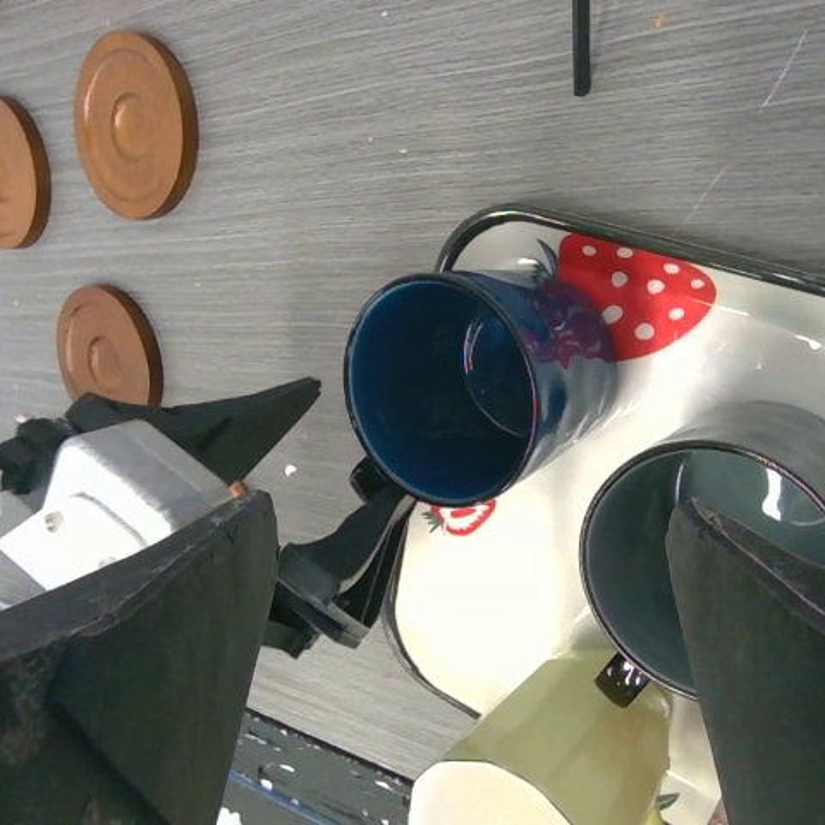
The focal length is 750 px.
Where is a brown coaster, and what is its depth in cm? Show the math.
Location: (0, 162)
Endpoints: (2, 98), (2, 248)
Apparent span = 248 − 98 = 150 px
Real span ≈ 10.7 cm
Depth = focal length × real span / apparent span = 750 × 10.7 / 150 = 53.5 cm
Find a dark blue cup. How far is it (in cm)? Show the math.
Location: (482, 356)
Endpoints: (344, 391), (616, 385)
Apparent span = √((616 − 344)² + (391 − 385)²) = 272 px
Real span ≈ 11.4 cm
Depth = focal length × real span / apparent span = 750 × 11.4 / 272 = 31.4 cm
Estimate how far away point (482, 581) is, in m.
0.40
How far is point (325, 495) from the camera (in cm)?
45.0
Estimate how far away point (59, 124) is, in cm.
50.9
